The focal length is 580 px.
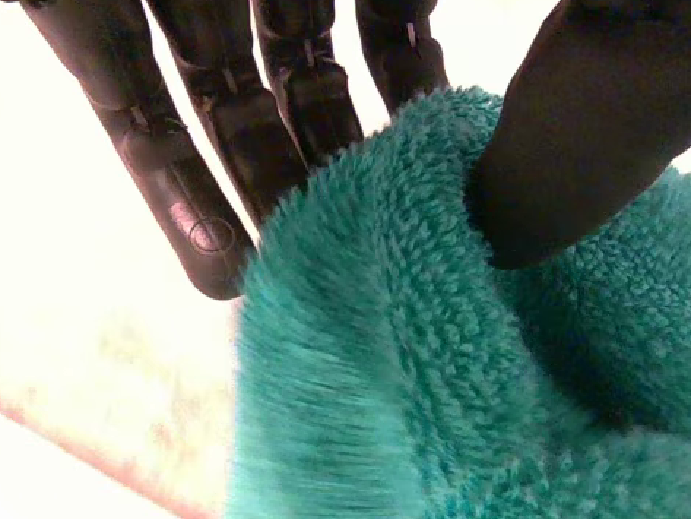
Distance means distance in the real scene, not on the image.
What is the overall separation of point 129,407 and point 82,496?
0.078 meters

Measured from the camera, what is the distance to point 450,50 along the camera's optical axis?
0.516 meters

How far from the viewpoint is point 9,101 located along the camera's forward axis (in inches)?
19.60

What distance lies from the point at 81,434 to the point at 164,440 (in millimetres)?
69

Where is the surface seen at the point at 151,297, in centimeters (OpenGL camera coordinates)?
(-16.5, -3.3, -49.8)

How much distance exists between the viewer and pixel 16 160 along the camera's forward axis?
0.496m

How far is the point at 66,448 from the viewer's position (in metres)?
0.489

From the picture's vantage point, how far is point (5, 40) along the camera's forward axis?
1.639 feet

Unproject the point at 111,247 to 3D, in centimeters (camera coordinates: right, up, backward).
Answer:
(-19.8, 0.9, -49.8)

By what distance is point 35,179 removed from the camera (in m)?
0.497

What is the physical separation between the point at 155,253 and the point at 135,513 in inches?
8.38

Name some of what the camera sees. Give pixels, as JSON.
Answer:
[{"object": "green cloth", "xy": [522, 445]}]

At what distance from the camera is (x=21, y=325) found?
49.2 centimetres

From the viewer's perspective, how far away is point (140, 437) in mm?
493

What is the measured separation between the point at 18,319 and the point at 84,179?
0.130 meters
